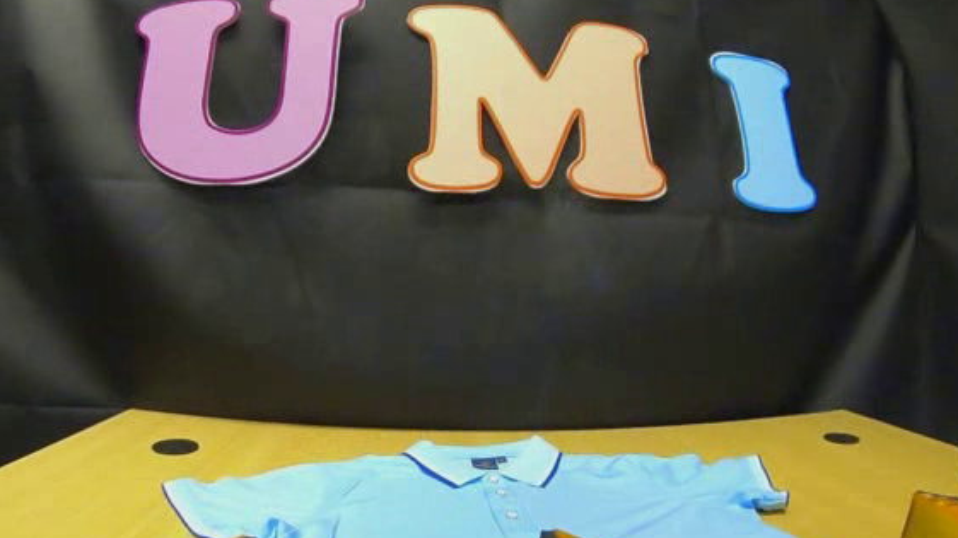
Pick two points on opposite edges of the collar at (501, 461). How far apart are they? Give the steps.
Real size ≈ 14.9 cm
Edge pixels: (417, 463), (559, 460)
Size in the image = sqrt((559 - 417)^2 + (463 - 460)^2) = 142 px
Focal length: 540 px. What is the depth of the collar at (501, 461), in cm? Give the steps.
Distance = focal length * real size / size in the image = 540 * 14.9 / 142 = 56.7 cm
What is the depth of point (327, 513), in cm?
42.1
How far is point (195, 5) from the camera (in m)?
0.62
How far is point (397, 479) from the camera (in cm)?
50.8
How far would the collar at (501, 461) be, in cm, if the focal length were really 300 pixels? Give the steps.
Distance = focal length * real size / size in the image = 300 * 14.9 / 142 = 31.5 cm
